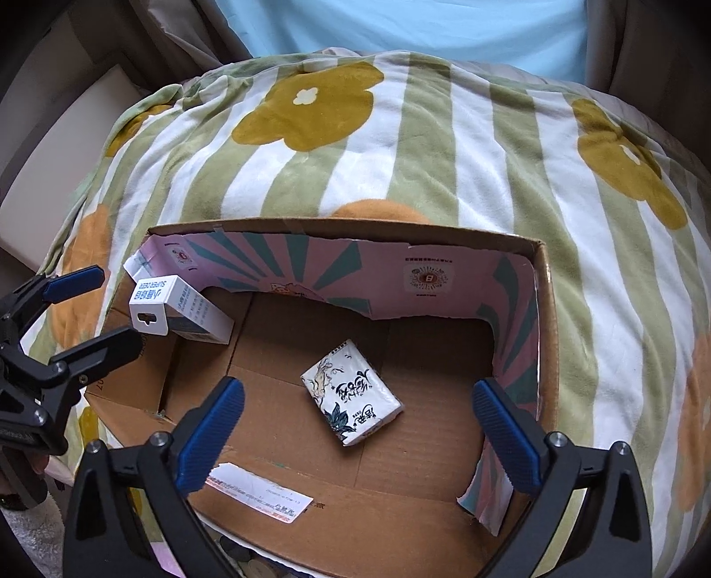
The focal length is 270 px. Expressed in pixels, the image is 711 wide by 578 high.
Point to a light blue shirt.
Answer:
(400, 26)

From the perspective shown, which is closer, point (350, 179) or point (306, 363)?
point (306, 363)

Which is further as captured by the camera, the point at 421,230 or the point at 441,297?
the point at 441,297

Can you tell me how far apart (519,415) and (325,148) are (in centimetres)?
31.1

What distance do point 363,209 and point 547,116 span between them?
0.328m

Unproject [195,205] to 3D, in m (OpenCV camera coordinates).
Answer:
(-0.196, -0.117, 0.273)

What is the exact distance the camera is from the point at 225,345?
0.219 m

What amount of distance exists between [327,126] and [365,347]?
27.7 cm

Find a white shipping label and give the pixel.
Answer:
(257,494)

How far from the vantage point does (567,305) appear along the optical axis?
17.2 centimetres

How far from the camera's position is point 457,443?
6.11 inches

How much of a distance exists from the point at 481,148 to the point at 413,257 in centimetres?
21.4

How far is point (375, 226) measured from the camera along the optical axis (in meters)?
0.128

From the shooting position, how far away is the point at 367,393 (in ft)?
0.537

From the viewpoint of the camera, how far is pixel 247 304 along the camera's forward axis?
228mm

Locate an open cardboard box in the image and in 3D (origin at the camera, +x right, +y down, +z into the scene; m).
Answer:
[544,320], at (0.075, 0.007, 0.091)

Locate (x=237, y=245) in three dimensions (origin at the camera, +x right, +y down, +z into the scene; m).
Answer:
(-0.080, -0.038, 0.168)

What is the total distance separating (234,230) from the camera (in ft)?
0.508

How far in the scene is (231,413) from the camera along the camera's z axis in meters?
0.093

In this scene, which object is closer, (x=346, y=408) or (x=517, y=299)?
(x=517, y=299)
